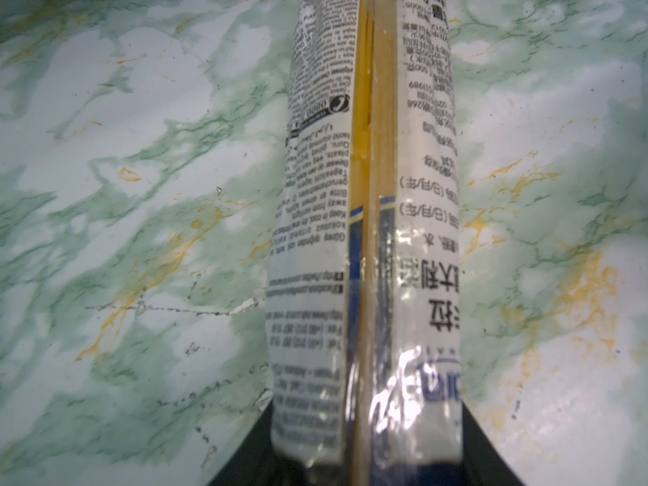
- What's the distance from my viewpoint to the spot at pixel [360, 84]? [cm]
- about 8.7 cm
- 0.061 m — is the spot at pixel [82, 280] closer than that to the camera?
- no
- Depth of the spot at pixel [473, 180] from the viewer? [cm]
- about 11.8 cm
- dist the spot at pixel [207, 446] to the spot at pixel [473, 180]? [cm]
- about 14.7 cm
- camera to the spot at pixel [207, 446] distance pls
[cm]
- about 10.7 cm
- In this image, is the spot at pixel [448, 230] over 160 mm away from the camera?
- no
